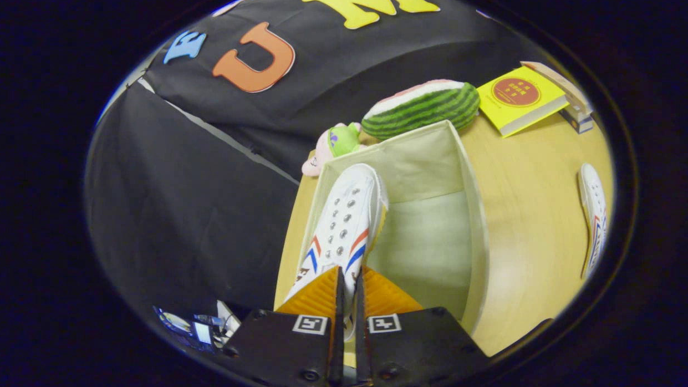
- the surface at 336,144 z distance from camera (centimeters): 42
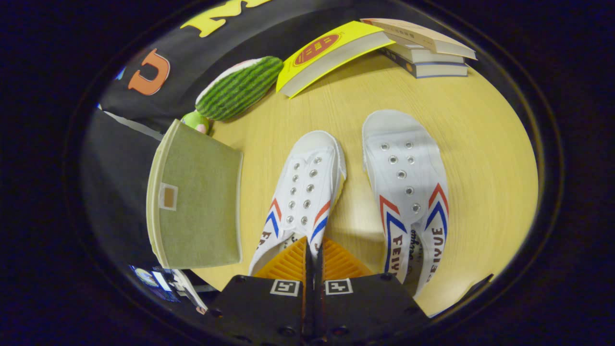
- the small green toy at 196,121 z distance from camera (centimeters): 39
